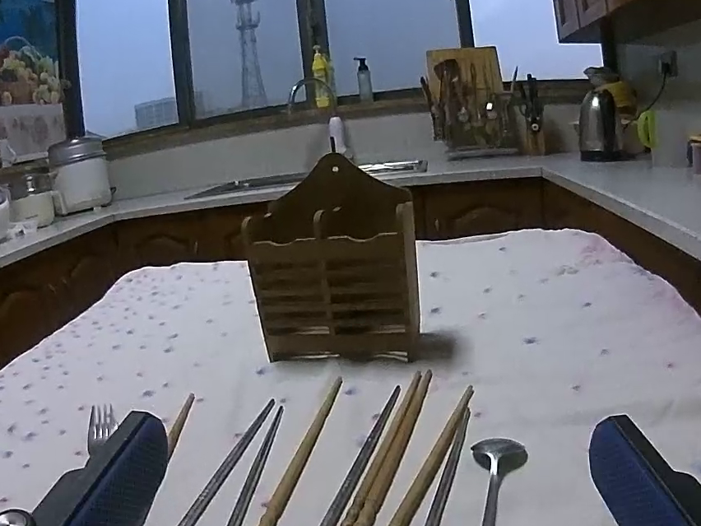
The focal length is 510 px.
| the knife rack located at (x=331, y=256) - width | 14.3 cm |
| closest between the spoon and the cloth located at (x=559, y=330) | the spoon |
